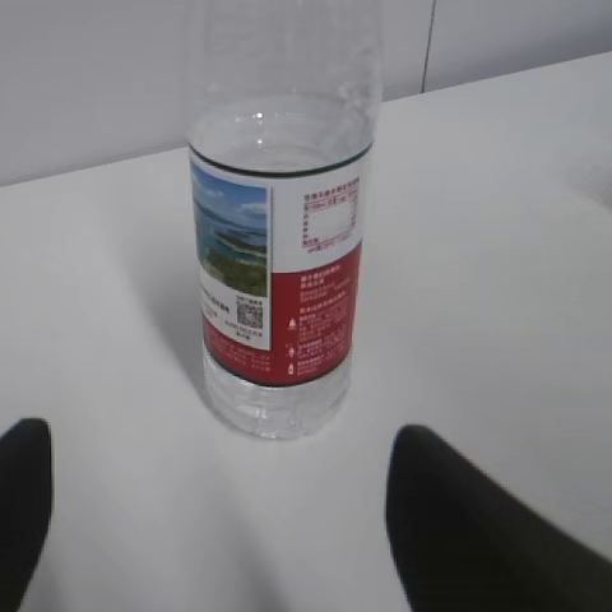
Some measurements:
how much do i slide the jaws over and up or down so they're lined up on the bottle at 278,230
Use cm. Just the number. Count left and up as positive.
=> [-1.7, +1.9]
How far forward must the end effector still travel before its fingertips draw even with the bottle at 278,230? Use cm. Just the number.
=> 8.6
